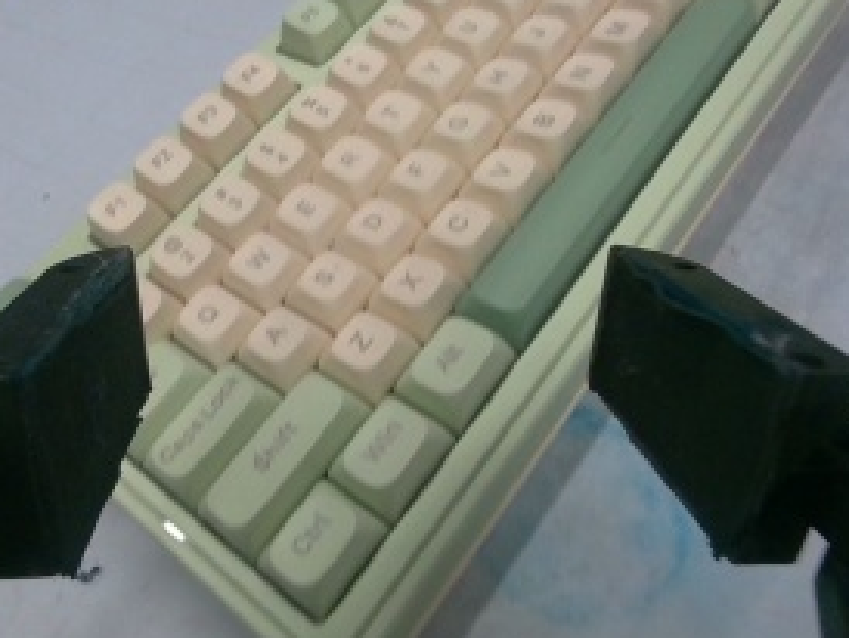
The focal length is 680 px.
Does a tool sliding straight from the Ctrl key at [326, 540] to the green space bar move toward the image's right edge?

Yes

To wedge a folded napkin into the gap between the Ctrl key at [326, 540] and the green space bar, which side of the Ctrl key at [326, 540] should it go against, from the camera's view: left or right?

Right

